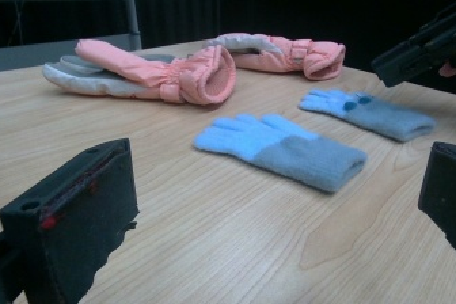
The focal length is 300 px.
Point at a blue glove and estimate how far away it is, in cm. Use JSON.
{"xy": [396, 122], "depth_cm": 28.2}
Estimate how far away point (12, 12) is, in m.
1.61
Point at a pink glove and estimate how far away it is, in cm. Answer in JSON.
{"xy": [194, 80], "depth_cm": 29.3}
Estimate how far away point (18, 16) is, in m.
1.63
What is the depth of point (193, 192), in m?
0.20
